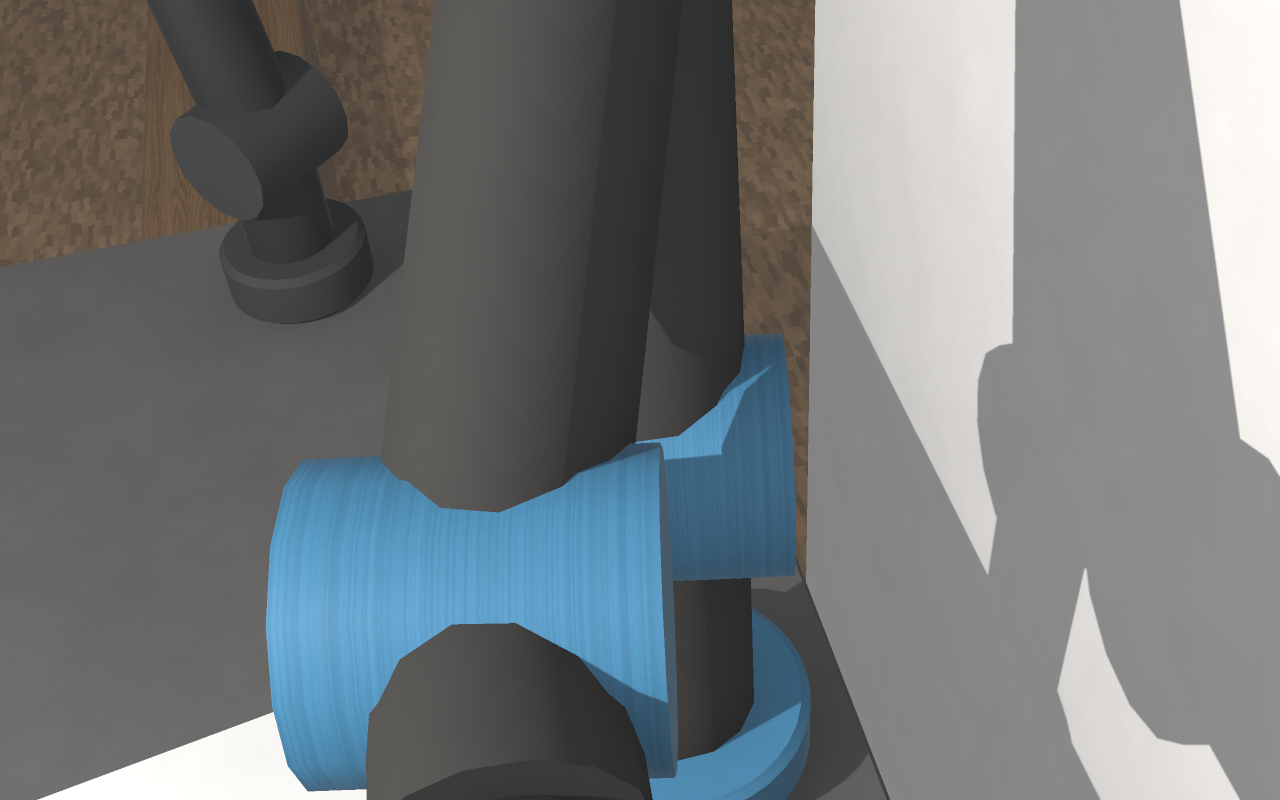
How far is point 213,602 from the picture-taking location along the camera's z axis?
0.756 meters

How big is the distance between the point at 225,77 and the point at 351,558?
51.0cm

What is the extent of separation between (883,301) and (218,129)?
422mm

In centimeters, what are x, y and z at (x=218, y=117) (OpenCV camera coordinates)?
(-22.9, -15.4, 81.2)

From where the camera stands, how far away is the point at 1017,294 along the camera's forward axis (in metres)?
0.731

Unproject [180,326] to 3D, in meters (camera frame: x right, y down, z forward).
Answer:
(-0.280, -0.045, 0.910)

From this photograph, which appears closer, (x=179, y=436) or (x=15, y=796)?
(x=15, y=796)

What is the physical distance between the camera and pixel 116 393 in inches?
34.29

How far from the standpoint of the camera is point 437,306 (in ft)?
1.267

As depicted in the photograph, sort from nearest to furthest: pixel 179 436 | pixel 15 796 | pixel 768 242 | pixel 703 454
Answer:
pixel 703 454, pixel 15 796, pixel 179 436, pixel 768 242

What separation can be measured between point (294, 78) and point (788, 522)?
0.468m

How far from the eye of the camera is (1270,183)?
1.611 ft

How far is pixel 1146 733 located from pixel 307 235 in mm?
534

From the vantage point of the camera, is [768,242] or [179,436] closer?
[179,436]

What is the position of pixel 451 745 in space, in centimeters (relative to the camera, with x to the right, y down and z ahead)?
(-4.3, 7.8, 33.9)

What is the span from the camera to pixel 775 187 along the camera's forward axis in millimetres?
2095

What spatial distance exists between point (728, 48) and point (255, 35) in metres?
0.424

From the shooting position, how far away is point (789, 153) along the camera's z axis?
7.051ft

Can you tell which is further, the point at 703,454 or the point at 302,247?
the point at 302,247

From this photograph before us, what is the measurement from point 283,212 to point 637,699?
0.571 metres

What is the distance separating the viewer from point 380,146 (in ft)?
7.322

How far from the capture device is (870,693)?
1.231 meters

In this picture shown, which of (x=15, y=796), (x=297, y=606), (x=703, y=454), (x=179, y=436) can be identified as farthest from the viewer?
(x=179, y=436)
